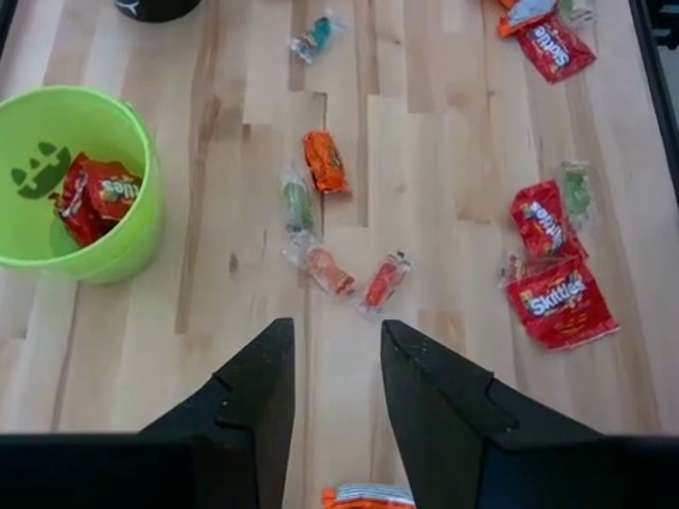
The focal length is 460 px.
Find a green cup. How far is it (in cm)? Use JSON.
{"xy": [54, 122], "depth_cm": 37.9}
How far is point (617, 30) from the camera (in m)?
0.533
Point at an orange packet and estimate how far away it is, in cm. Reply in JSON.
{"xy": [320, 153], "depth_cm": 45.3}
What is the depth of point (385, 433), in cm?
38.9
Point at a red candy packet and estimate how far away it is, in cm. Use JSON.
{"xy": [556, 297], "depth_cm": 41.6}
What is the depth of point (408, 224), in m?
0.450
